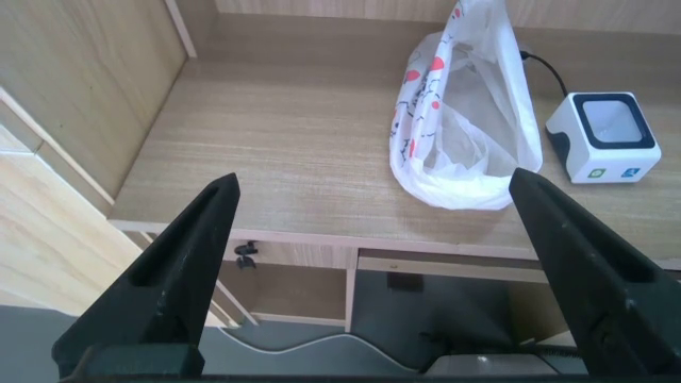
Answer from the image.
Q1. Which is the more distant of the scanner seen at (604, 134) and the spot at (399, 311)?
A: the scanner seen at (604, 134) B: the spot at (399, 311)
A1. B: the spot at (399, 311)

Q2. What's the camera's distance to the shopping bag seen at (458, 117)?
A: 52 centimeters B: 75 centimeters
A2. A: 52 centimeters

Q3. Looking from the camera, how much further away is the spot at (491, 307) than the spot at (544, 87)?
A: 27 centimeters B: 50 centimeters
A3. B: 50 centimeters

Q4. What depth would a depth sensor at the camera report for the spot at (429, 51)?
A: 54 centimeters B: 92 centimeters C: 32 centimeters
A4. A: 54 centimeters

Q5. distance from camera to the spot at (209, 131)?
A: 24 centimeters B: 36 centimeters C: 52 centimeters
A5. C: 52 centimeters

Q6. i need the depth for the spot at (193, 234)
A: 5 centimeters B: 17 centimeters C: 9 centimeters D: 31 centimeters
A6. C: 9 centimeters

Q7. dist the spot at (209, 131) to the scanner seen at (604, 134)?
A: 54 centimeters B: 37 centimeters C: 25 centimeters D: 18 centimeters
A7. A: 54 centimeters

